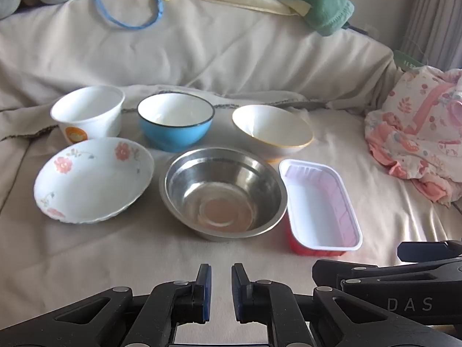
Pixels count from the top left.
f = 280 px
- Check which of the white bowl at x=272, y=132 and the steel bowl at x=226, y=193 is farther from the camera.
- That's the white bowl.
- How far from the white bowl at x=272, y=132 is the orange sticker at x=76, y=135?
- About 370 millimetres, straight-line.
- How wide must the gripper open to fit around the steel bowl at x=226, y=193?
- 167 millimetres
